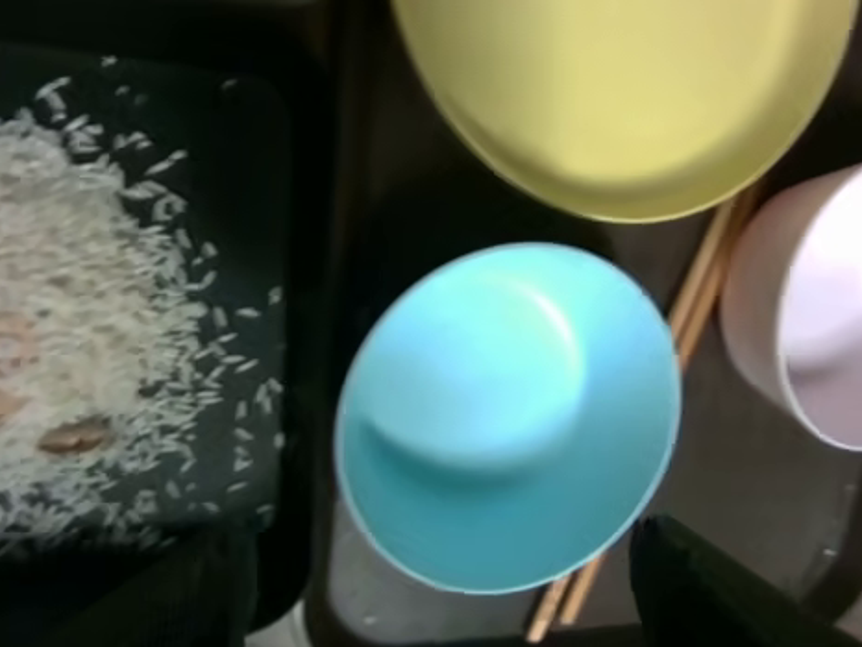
<question>How far forward is the light blue bowl located at (511, 413), measured from the fingertips along where the gripper points, in metres? Round it. Just the number.</question>
<answer>0.13</answer>
<question>Would lining up on the light blue bowl located at (511, 413) mean heading right?</question>
<answer>yes</answer>
